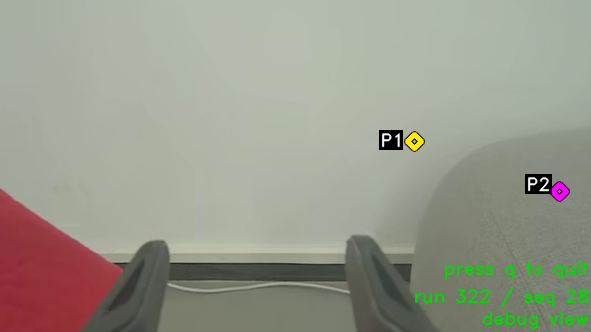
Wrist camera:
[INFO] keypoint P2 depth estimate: 0.363m
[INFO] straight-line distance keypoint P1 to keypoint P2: 0.283m
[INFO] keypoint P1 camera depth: 0.637m
